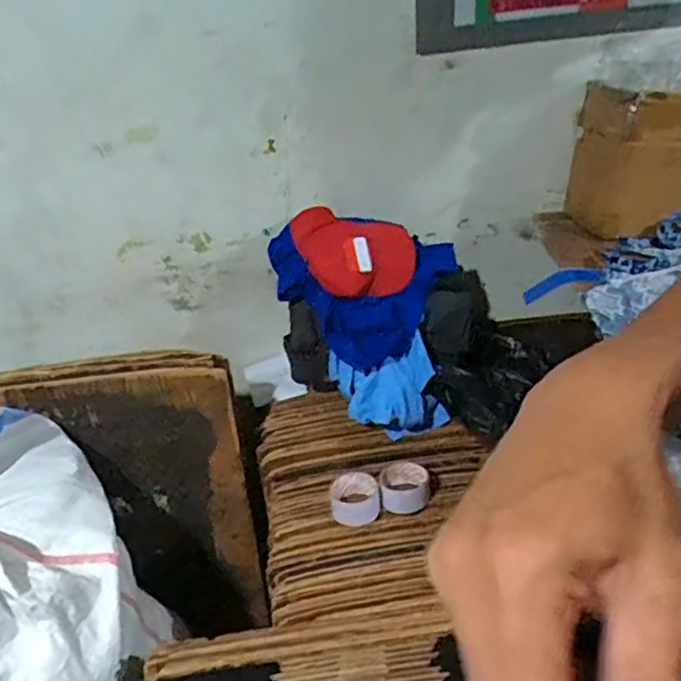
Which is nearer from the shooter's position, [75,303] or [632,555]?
[632,555]

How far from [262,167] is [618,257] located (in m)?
0.72

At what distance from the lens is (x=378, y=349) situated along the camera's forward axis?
128.0cm

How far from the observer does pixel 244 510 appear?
1338 mm

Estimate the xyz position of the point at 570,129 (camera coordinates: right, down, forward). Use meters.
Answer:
(0.494, -0.452, 1.410)

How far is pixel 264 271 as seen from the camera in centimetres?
146.1

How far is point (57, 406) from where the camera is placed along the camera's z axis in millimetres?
1199

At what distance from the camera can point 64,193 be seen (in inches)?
53.11

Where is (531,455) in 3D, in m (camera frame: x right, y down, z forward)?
(0.062, 0.038, 0.215)

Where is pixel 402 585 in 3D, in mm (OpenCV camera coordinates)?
(94, 369, 988)

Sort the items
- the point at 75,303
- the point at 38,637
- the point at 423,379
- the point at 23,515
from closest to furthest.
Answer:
the point at 38,637 → the point at 23,515 → the point at 423,379 → the point at 75,303

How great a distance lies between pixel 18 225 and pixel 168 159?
344 millimetres

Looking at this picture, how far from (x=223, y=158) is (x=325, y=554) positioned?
0.81 m

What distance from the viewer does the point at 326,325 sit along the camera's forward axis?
1.31m

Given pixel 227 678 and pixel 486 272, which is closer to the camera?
pixel 227 678

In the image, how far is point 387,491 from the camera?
112.9 centimetres

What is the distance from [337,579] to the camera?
103.0cm

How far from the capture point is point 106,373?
3.925 feet

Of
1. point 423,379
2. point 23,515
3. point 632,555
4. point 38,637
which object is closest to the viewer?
point 632,555

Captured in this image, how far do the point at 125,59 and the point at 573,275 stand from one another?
920 millimetres

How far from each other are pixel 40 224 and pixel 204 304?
37.2cm

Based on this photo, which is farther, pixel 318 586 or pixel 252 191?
pixel 252 191

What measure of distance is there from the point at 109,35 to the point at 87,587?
97.0 centimetres
